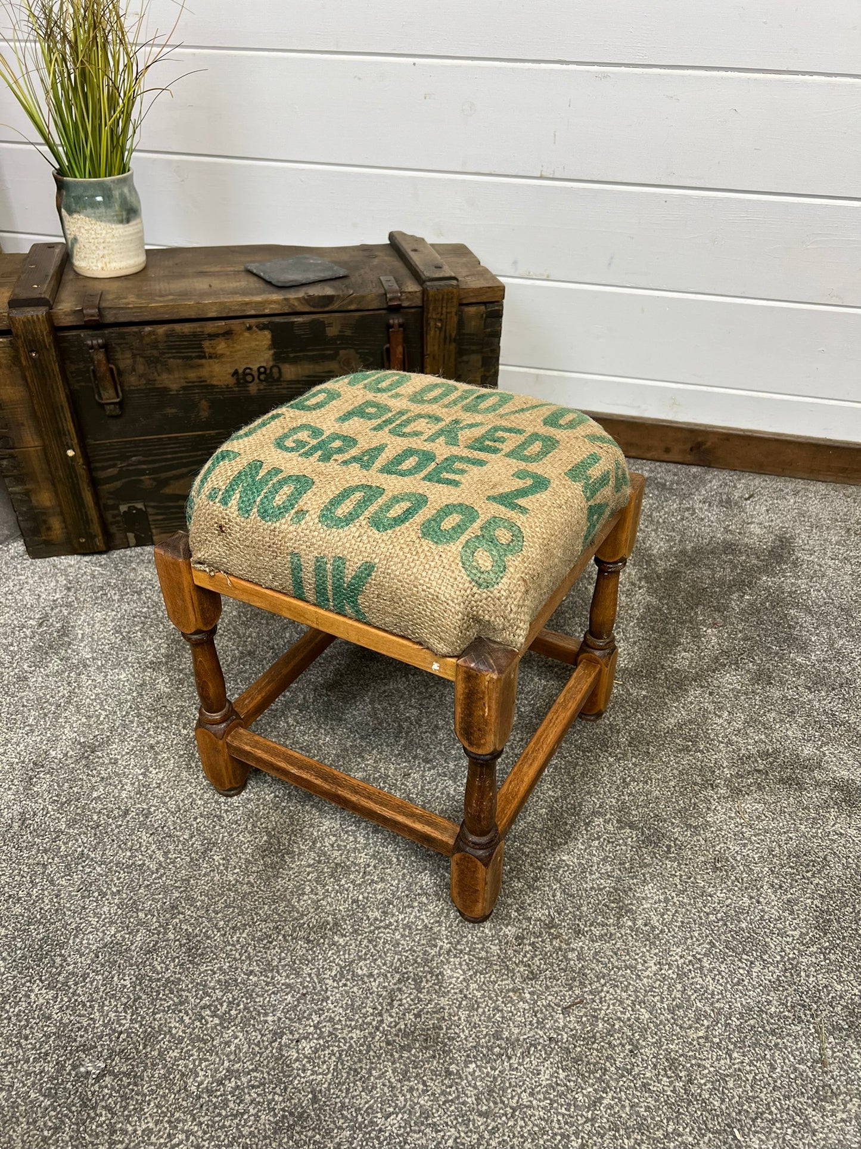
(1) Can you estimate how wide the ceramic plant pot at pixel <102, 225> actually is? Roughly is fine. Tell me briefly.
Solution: Close to 0.1 m.
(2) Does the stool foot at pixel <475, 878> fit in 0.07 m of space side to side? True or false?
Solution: True
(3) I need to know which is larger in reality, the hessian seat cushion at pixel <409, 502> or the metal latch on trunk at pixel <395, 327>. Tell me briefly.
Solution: the hessian seat cushion
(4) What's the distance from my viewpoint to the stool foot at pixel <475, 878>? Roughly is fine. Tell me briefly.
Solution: About 1.0 m.
